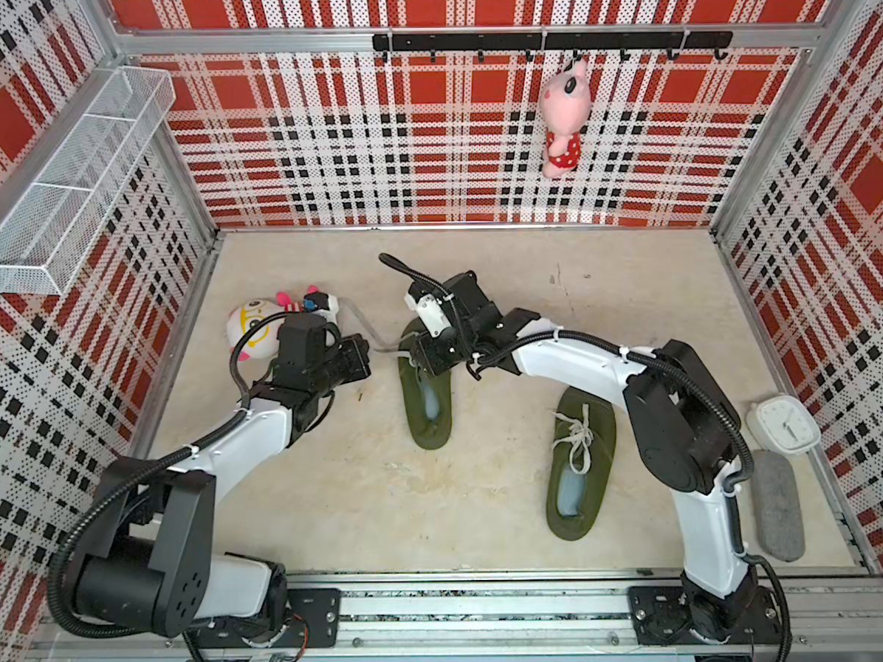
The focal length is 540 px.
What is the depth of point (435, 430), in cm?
86.6
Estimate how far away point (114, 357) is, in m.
0.935
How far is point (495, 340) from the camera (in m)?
0.700
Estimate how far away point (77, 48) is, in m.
0.846
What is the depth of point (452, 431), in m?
0.917
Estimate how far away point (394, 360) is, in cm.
100.1
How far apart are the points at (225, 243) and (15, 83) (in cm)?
53.3
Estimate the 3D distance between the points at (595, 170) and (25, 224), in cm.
100.8
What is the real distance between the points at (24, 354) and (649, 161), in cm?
114.8
